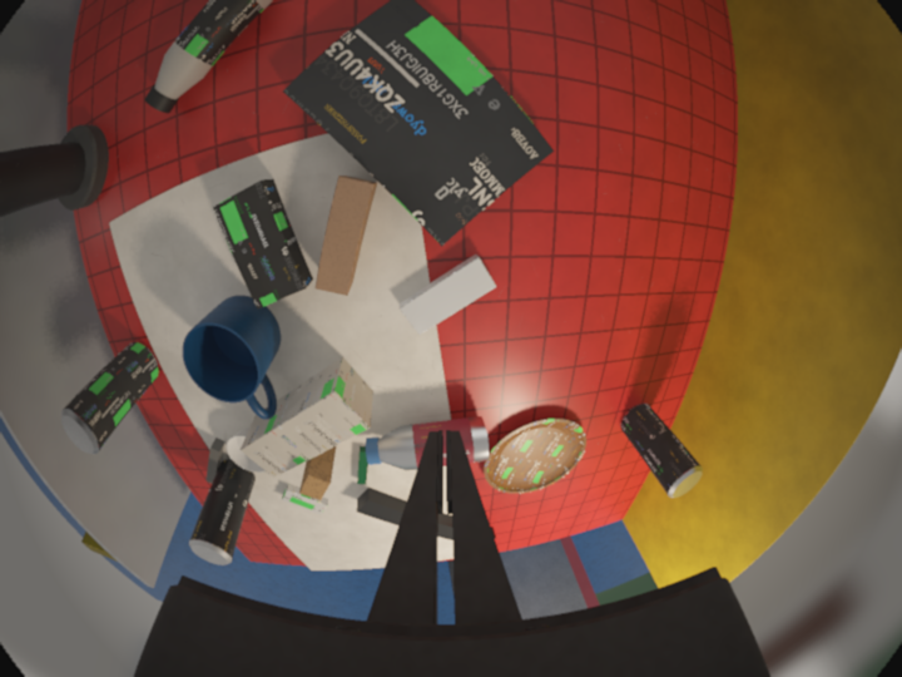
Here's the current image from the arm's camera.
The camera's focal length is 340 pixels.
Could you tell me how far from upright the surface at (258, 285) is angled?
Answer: 90 deg
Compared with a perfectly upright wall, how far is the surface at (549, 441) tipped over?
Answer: 90 deg
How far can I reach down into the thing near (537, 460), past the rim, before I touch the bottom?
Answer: 0.010 metres
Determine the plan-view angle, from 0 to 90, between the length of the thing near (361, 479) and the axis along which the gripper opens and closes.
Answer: 76 deg
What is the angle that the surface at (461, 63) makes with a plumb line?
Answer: 90 deg
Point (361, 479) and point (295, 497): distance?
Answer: 0.105 metres
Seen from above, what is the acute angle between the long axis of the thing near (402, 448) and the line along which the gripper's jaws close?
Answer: 1 deg
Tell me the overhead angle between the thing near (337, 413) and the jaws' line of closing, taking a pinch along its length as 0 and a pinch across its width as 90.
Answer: 29 deg
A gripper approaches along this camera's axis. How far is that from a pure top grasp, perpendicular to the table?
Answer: 29 deg
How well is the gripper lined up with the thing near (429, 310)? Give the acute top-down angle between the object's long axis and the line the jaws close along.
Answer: 30 deg
